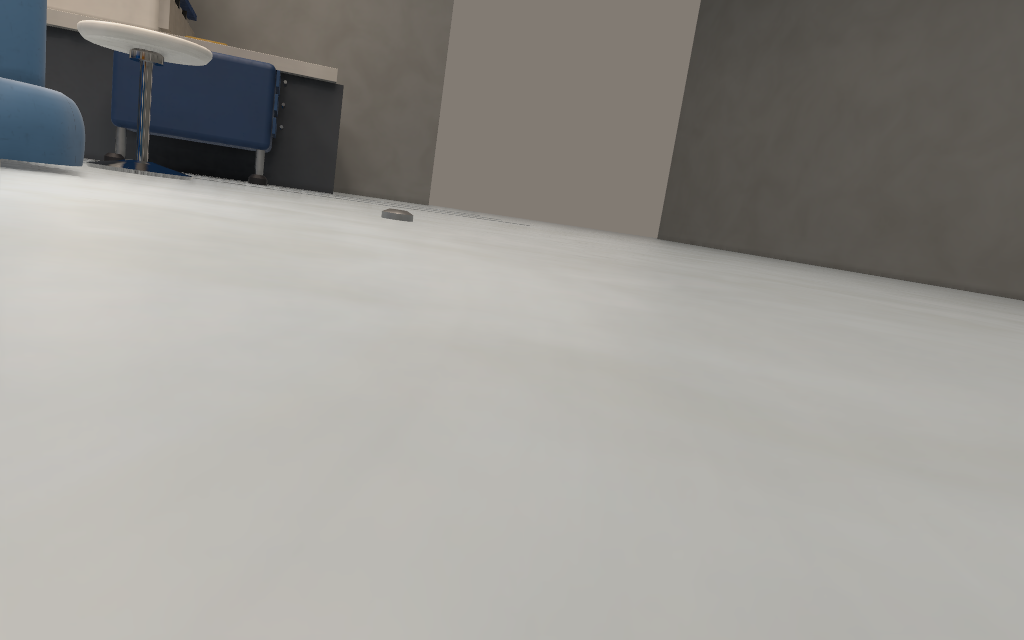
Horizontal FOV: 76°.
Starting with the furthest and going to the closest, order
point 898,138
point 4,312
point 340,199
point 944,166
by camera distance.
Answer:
1. point 898,138
2. point 944,166
3. point 340,199
4. point 4,312

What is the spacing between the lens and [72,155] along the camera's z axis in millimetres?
1656

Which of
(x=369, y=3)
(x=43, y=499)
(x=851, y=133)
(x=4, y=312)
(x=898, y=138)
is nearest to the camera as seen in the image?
(x=43, y=499)

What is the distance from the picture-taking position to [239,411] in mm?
203

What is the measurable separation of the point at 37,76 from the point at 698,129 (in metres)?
5.777

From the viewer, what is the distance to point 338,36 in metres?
5.661

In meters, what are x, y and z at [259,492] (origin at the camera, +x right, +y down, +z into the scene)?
(-0.060, 0.041, 0.154)

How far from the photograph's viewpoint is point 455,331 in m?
0.379

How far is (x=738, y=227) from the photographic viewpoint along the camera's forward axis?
570.6 centimetres

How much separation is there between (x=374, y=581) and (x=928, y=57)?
5108mm

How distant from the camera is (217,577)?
12.0 cm

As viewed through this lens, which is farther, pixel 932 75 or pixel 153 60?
pixel 932 75

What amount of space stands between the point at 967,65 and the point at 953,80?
103mm

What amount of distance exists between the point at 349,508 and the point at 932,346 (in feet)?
2.294

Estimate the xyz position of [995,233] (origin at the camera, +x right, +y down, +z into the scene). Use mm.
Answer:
(2715, -486, 3654)

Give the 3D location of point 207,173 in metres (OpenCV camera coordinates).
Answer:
(-1.887, -0.908, 4.034)

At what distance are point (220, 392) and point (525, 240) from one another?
1.543 meters

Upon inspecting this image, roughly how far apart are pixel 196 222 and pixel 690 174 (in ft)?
20.230

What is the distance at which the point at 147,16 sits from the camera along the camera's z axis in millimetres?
3935

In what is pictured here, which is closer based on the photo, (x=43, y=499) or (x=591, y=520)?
(x=43, y=499)

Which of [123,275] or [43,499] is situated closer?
[43,499]

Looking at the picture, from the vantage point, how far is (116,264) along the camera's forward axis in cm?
43.4

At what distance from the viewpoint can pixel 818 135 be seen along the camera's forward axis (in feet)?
16.182
